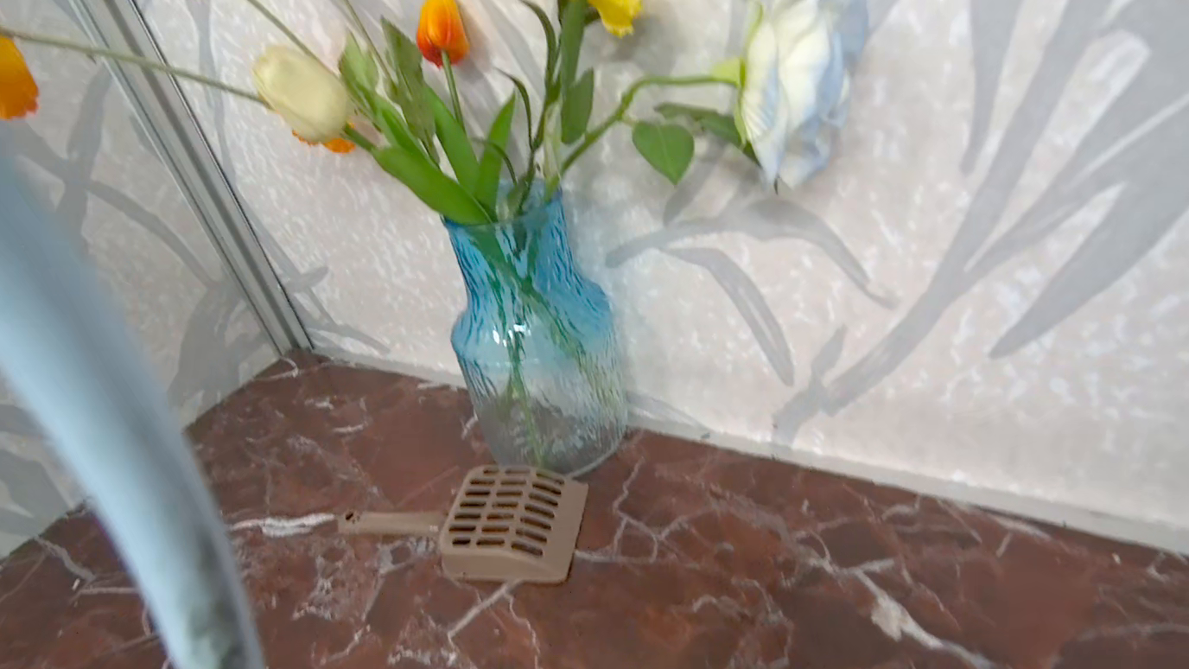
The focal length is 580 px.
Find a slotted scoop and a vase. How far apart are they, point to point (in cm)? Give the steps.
Slotted scoop: pixel (508, 526), depth ≈ 41.1 cm
Vase: pixel (537, 350), depth ≈ 42.2 cm
Difference across the image ≈ 11.8 cm
Depth difference = 42.2 - 41.1 = 1.1 cm
Straight-line distance = √(difference across the image² + depth difference²) = √(11.8² + 1.1²) = 11.9 cm
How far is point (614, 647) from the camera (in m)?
0.358
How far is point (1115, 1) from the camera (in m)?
0.267
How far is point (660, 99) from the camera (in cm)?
37.8
